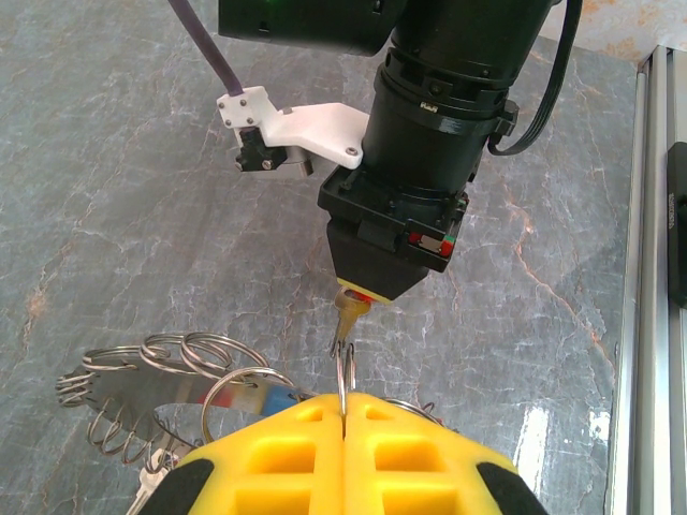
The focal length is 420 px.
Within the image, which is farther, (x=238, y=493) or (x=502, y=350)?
(x=502, y=350)

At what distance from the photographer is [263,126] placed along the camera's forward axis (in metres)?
0.216

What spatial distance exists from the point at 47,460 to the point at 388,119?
24.5cm

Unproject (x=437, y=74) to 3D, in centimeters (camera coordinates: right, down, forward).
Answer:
(3.8, -7.1, 16.3)

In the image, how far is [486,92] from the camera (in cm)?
16.7

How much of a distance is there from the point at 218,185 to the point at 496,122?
0.756 ft

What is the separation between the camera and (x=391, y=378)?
0.261 m

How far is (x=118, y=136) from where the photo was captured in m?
0.364

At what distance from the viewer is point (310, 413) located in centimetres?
8.2

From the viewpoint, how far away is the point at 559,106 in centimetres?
44.2

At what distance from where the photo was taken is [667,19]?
0.514 metres

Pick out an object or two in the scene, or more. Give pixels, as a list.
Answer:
- blue tag (281, 402)
- keyring (130, 384)

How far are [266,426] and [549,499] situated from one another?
0.224 metres

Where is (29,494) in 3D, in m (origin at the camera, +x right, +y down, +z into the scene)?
(-0.156, 0.119, 0.212)

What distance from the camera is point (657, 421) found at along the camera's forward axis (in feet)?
0.853

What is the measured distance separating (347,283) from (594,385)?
0.173m

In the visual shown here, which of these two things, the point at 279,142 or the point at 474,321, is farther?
the point at 474,321

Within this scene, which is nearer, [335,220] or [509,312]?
[335,220]
